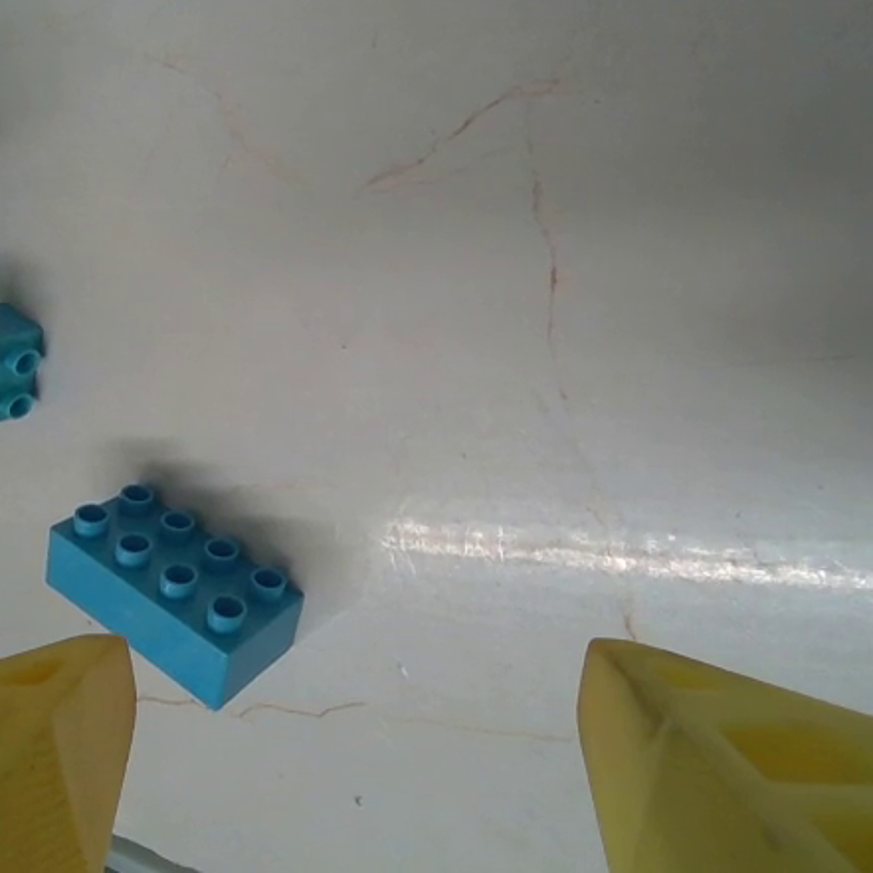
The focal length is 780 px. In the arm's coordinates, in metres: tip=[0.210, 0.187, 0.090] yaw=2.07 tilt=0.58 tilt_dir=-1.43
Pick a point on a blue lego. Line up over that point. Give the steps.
Blue lego: pixel (206, 614)
Where the gripper would land: (559, 475)
Gap right in the image ≈ -0.074 m
Gap up in the image ≈ -0.043 m
Image right, in the arm's axes = (cos(yaw), sin(yaw)) = (cos(2.07), sin(2.07)) = (-0.479, 0.878)
Image up, in the arm's axes = (-sin(yaw), cos(yaw)) = (-0.878, -0.479)
Move = gap right · image right + gap up · image up = -0.074 · (-0.479, 0.878) + (-0.043) · (-0.878, -0.479) = (0.073, -0.044) m
Target = tip + move = (0.210, 0.187) + (0.073, -0.044) = (0.283, 0.143) m
Distance to move = √(0.073² + (-0.044)²) = 0.085 m
Lined up before the move (within 0.02 m)? 0.085 ≥ 0.02, so no
